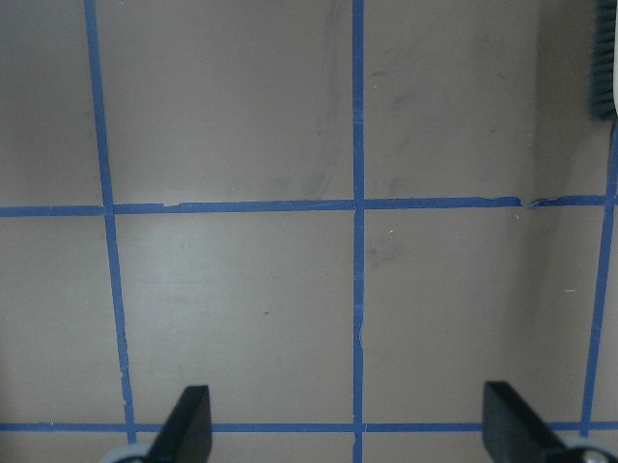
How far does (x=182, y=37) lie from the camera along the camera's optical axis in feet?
1.331

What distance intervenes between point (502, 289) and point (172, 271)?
0.330m

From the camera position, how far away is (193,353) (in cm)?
46.6

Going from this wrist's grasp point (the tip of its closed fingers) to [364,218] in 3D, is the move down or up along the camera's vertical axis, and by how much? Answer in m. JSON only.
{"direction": "up", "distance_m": 0.070}

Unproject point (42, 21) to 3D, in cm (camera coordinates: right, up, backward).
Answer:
(-25.0, 19.0, -40.6)

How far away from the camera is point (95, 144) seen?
427 mm

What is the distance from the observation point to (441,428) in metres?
0.473

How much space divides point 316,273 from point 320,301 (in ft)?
0.097

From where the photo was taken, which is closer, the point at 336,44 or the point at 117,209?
the point at 336,44

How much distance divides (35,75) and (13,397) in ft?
1.121

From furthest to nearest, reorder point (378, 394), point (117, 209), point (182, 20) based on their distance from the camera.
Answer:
point (378, 394) > point (117, 209) > point (182, 20)

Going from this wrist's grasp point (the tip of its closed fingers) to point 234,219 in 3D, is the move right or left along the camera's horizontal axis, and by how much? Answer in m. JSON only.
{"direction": "left", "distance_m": 0.090}

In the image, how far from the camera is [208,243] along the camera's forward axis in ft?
1.453

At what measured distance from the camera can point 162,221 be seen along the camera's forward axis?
44.0 cm

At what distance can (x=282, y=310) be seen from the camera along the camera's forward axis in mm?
454

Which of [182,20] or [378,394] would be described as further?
[378,394]

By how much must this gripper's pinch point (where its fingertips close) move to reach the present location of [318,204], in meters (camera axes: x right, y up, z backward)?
(-0.007, 0.084, -0.272)

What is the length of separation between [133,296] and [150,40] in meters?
0.249

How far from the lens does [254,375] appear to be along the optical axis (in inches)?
18.45

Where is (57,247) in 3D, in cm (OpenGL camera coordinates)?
(-25.9, -1.9, -44.8)

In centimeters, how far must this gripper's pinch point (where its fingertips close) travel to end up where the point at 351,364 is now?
31.5

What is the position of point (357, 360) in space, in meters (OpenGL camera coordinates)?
(0.044, -0.136, -0.462)

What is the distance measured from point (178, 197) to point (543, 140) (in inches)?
13.76

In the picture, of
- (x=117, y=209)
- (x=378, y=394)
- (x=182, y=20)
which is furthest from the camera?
(x=378, y=394)

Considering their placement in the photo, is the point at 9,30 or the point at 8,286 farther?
the point at 8,286

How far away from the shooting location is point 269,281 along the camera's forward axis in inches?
17.65

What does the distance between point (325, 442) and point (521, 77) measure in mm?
415
